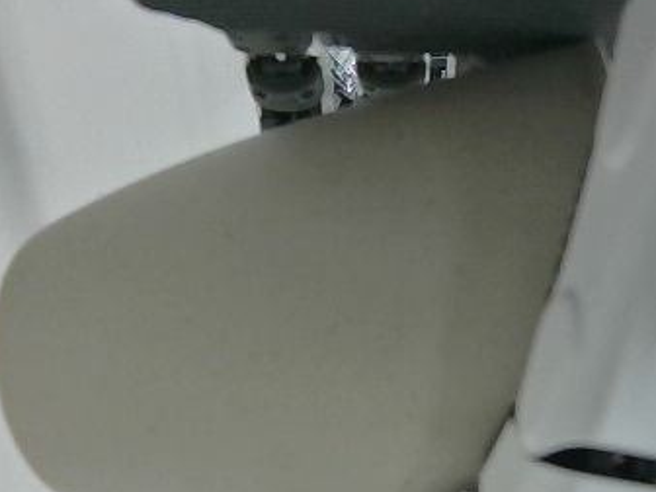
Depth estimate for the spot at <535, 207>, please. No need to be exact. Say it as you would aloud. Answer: ten centimetres
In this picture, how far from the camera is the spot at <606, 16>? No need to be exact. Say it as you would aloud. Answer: nine centimetres
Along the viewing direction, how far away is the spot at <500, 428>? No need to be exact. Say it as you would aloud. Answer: eleven centimetres
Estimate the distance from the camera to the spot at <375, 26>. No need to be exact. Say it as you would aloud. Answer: ten centimetres
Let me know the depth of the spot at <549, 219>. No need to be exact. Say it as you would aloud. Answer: ten centimetres
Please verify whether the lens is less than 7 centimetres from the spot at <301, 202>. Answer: no
